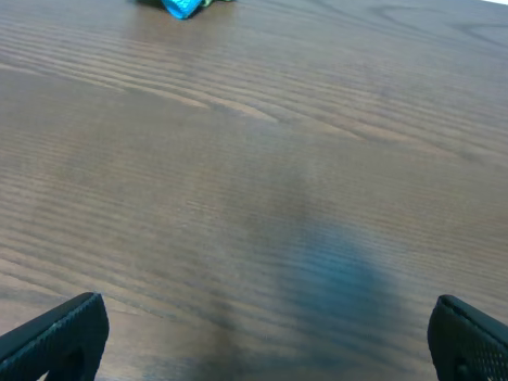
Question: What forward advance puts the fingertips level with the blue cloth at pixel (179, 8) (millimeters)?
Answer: 349

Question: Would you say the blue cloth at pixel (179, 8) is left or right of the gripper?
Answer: left

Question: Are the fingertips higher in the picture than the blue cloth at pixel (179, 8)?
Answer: no

